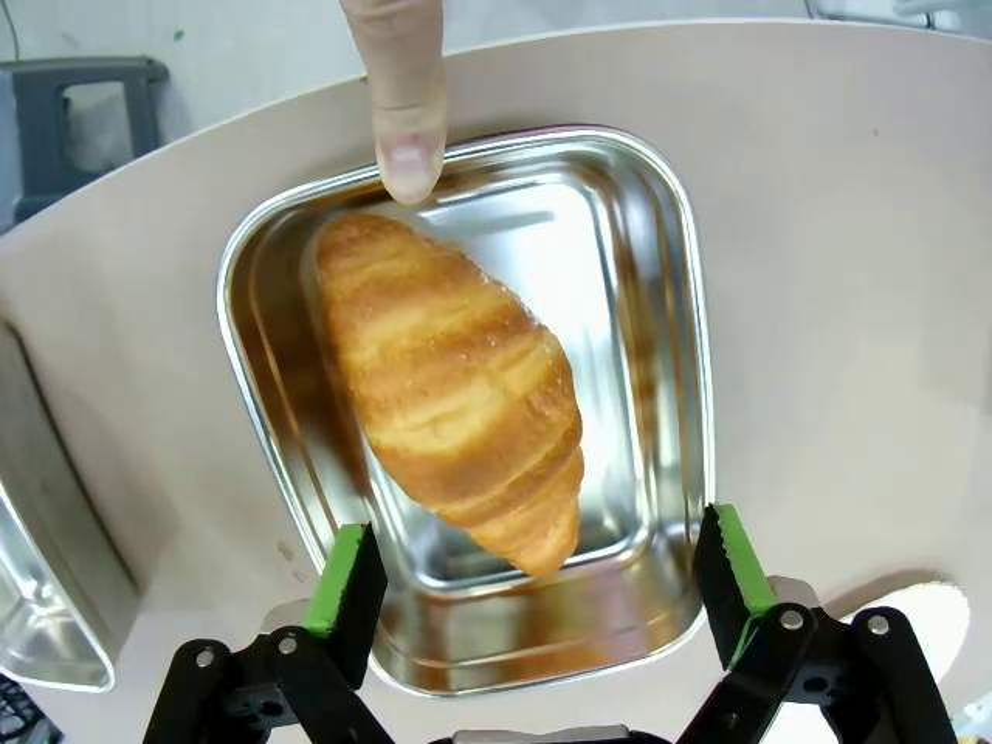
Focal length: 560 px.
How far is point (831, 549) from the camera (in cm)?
24.9
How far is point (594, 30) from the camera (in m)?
0.16
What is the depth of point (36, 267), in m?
0.17
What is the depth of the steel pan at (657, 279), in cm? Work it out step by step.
Real size ≈ 12.7 cm
Edges: (266, 458), (710, 374)
Size in pixels = √((710 − 266)² + (458 − 374)²) = 452 px
Depth = focal length × real size / size in pixels = 560 × 12.7 / 452 = 15.7 cm
